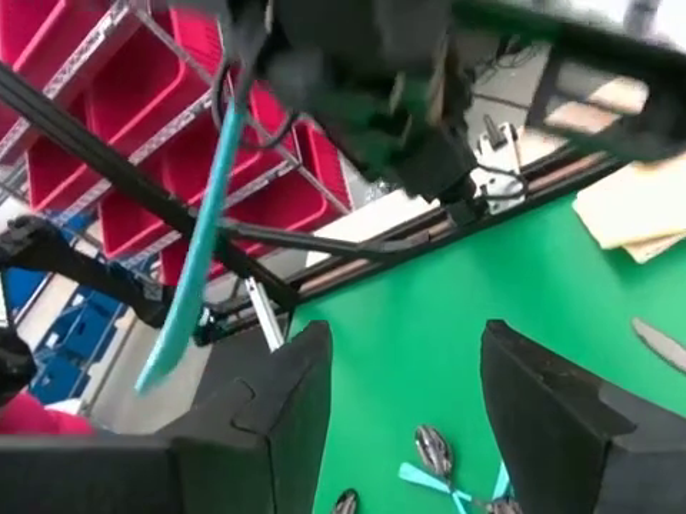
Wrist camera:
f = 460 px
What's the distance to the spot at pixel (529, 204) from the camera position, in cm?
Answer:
62
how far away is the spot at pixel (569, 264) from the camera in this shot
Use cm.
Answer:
54
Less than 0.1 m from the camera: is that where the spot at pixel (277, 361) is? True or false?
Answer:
true
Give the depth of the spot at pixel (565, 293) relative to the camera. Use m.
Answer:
0.52
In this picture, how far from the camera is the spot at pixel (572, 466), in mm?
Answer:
66
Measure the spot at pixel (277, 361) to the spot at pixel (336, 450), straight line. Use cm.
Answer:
56
